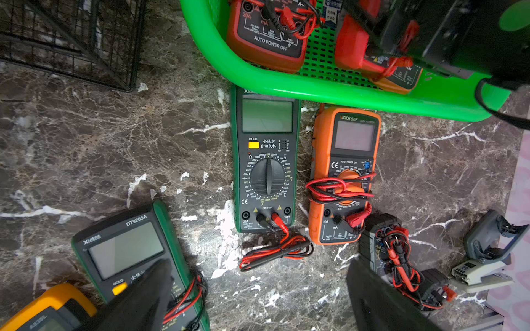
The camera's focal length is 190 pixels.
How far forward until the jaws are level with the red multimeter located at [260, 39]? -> Roughly 16 cm ahead of the tips.
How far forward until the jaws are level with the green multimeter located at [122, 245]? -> Roughly 7 cm ahead of the tips.
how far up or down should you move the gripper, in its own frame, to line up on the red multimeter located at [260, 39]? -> For the arm to point straight at the red multimeter located at [260, 39], its up/down shift in the gripper's frame is 11 cm up.
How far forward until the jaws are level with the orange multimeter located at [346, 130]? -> Roughly 16 cm ahead of the tips.
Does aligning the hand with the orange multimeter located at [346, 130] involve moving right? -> Yes.
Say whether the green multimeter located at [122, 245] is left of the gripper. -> Yes.
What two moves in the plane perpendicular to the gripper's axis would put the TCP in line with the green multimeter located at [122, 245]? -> It's 14 cm to the left and 7 cm down.
